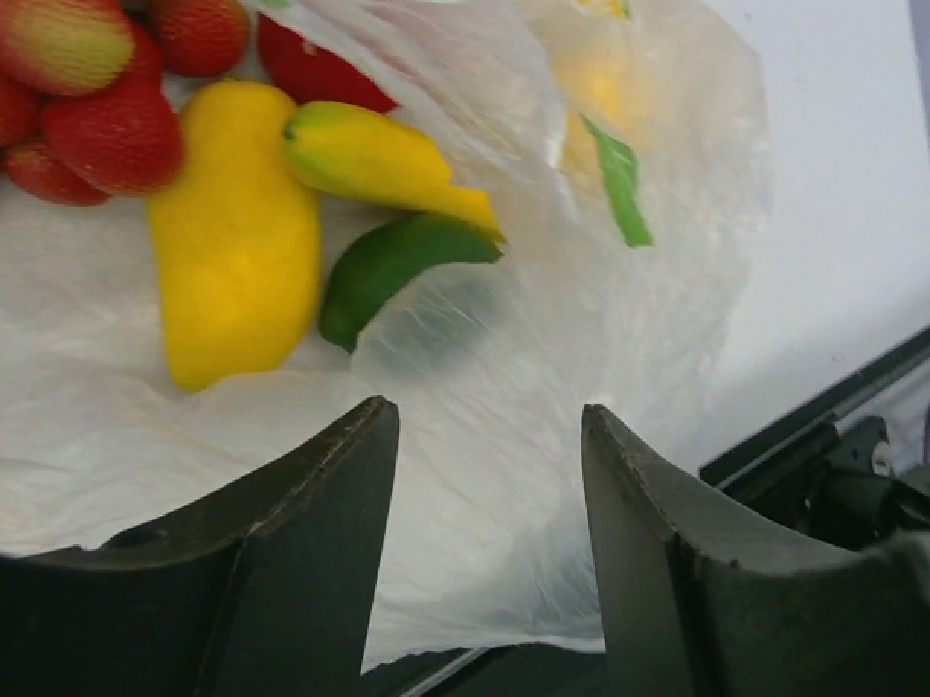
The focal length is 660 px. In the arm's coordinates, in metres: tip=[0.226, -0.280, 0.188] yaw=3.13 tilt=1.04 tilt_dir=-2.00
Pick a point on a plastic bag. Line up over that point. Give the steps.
Plastic bag: at (38, 441)
Spot straight below the gripper: (286, 383)
Error right in the picture: about -0.089 m
Error up in the picture: about -0.021 m
Picture right, in the arm's axes = (cos(yaw), sin(yaw)) = (cos(3.13), sin(3.13)) = (-1.000, 0.012)
Picture up, in the arm's axes = (-sin(yaw), cos(yaw)) = (-0.012, -1.000)
Move = error right * picture right + error up * picture up = -0.089 * (-1.000, 0.012) + (-0.021) * (-0.012, -1.000) = (0.089, 0.020) m
New position = tip + move = (0.226, -0.280) + (0.089, 0.020) = (0.315, -0.260) m
Length of the move = sqrt(0.089^2 + 0.020^2) = 0.091 m
Lined up already (within 0.02 m)? 0.091 >= 0.02, so no
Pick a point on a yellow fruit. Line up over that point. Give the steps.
Yellow fruit: at (235, 212)
Spot straight below the gripper: (286, 383)
Error right in the picture: about -0.029 m
Error up in the picture: about 0.065 m
Picture right, in the arm's axes = (cos(yaw), sin(yaw)) = (cos(3.13), sin(3.13)) = (-1.000, 0.012)
Picture up, in the arm's axes = (-sin(yaw), cos(yaw)) = (-0.012, -1.000)
Move = error right * picture right + error up * picture up = -0.029 * (-1.000, 0.012) + 0.065 * (-0.012, -1.000) = (0.028, -0.065) m
New position = tip + move = (0.226, -0.280) + (0.028, -0.065) = (0.254, -0.345) m
Length of the move = sqrt(0.028^2 + (-0.065)^2) = 0.071 m
Lined up already (within 0.02 m)? 0.071 >= 0.02, so no
